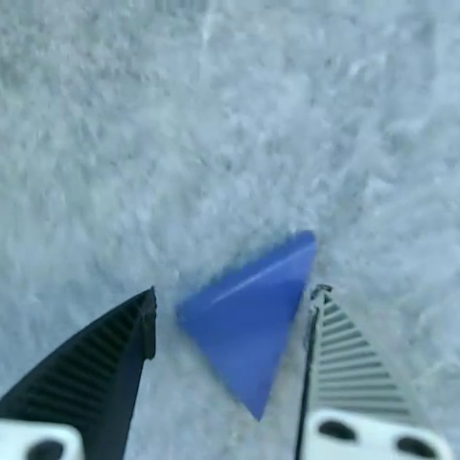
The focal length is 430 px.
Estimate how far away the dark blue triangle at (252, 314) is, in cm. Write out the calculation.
Real span ~ 2.9 cm
Opposite edges: (193, 295), (290, 327)
Span in pixels = sqrt((290 - 193)**2 + (327 - 295)**2) = 102 px
Depth = focal length * real span / span in pixels = 430 * 2.9 / 102 = 12.2 cm
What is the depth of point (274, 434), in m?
0.155
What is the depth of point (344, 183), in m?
0.118
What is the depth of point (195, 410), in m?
0.152
